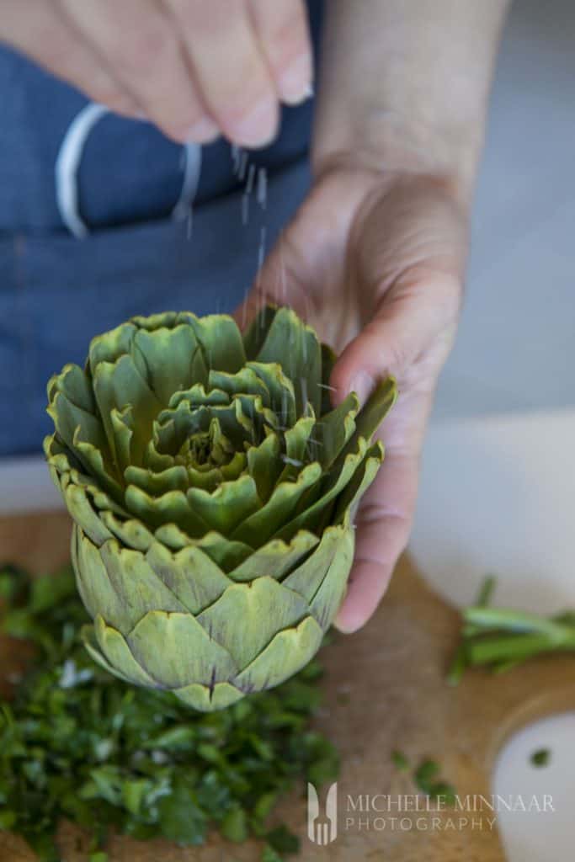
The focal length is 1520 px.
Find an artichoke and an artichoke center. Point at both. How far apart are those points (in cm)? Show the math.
Artichoke: pixel (210, 497), depth ≈ 40.5 cm
Artichoke center: pixel (206, 449), depth ≈ 42.5 cm
Offset in the image plane ≈ 1.3 cm
Depth offset = 42.5 - 40.5 = 2.0 cm
Total distance = sqrt(offset in the image plane^2 + depth offset^2) = sqrt(1.3^2 + 2.0^2) = 2.4 cm
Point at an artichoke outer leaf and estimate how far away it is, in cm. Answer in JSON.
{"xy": [122, 395], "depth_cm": 43.8}
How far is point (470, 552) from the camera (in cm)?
62.9
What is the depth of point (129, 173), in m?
0.64
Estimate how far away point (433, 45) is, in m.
0.61
